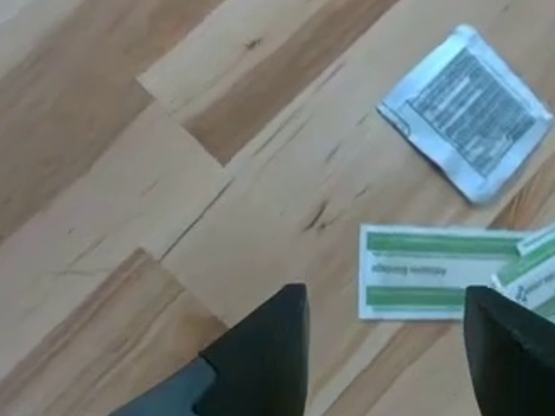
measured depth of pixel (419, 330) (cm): 19.9
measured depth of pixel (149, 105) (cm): 20.1
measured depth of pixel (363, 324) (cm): 19.7
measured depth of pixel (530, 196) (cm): 20.9
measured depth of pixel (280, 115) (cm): 20.5
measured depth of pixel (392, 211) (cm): 20.4
